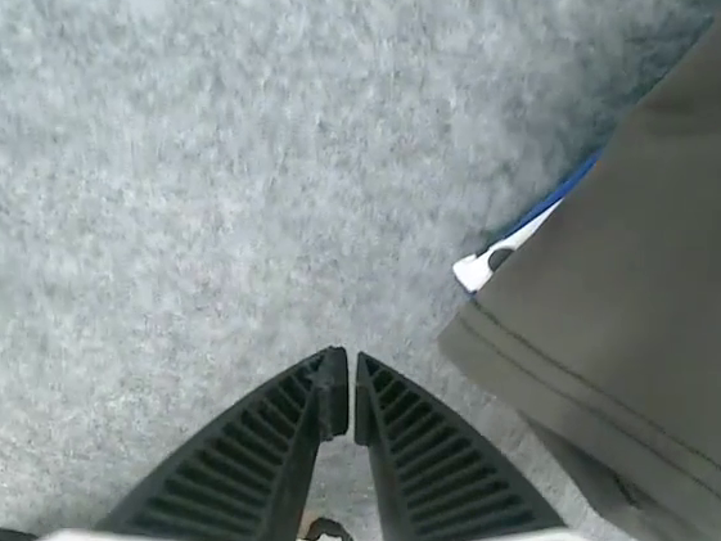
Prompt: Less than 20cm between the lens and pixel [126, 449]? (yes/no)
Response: No.

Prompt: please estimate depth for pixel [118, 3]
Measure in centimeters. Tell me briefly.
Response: The range from the camera to pixel [118, 3] is 20.5cm.

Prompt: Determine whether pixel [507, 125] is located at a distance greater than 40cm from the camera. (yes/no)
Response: No.

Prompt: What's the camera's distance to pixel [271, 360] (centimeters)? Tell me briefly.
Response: Pixel [271, 360] sits 24.9cm from the camera.

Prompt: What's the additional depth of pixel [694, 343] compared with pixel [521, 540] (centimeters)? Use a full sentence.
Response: The offset in depth of pixel [694, 343] relative to pixel [521, 540] is 8.7cm.

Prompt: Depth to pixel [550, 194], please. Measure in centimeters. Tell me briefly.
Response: The estimated depth of pixel [550, 194] from the camera is 20.3cm.

